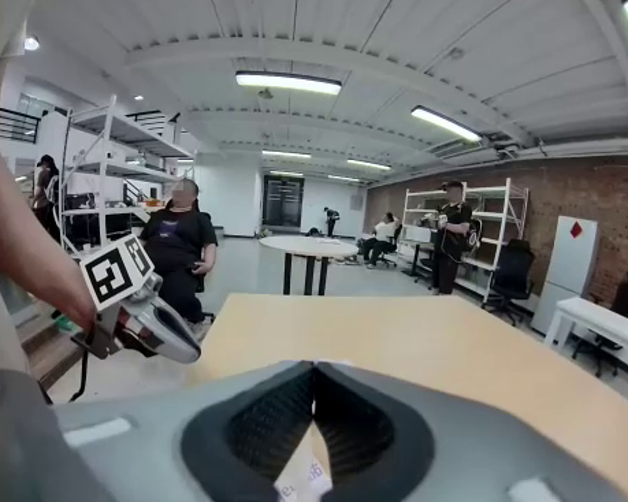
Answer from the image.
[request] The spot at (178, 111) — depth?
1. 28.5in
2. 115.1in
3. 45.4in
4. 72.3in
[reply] 2
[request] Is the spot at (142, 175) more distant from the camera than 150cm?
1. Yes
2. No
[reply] 1
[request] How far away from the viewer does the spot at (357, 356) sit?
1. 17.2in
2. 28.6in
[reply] 1
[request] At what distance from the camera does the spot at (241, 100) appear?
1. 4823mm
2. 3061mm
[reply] 2
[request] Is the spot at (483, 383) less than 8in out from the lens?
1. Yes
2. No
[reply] 2
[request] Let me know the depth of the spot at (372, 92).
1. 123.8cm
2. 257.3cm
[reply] 2
